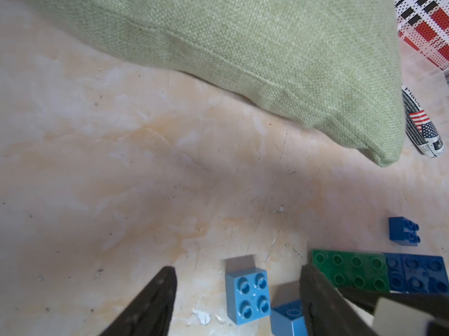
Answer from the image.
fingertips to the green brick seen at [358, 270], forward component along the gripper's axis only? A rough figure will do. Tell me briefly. About 62 mm, forward only.
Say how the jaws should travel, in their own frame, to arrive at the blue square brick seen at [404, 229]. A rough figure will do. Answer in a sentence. The gripper should go 230 mm to the right, 114 mm down and 145 mm forward.
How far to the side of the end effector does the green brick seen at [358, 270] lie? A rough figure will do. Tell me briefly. Maybe 113 mm to the right.
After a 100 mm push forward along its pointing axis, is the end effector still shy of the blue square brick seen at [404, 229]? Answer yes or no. Yes
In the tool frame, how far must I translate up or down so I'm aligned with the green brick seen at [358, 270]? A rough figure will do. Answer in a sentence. The gripper's vertical error to the green brick seen at [358, 270], expressed in its own frame, is 81 mm down.
